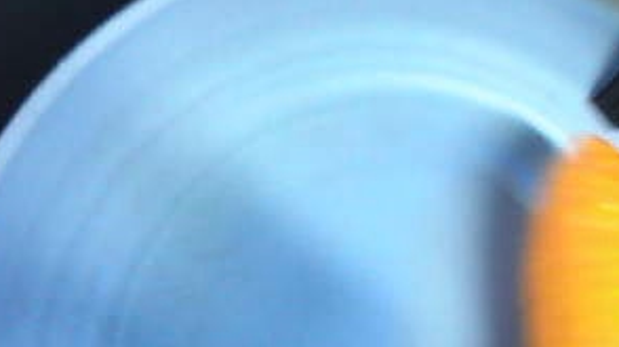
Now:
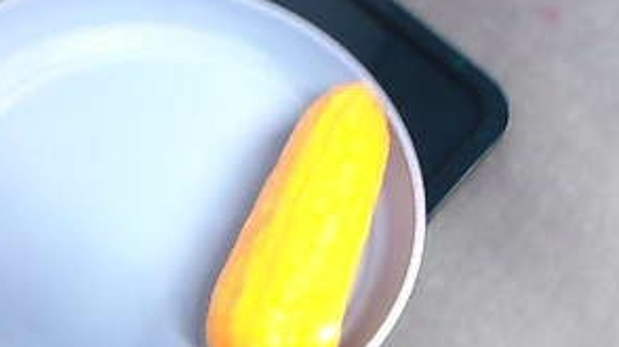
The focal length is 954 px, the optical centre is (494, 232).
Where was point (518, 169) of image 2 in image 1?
hidden
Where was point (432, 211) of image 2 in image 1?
hidden
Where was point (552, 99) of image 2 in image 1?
out of view
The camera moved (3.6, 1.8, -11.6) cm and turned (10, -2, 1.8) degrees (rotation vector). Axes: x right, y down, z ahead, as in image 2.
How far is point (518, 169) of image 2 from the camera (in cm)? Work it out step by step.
In image 1: hidden, so can't triangulate
Depth by eye ≈ 46.0 cm
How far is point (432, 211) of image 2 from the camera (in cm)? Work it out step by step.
In image 1: hidden, so can't triangulate
Depth by eye ≈ 43.0 cm
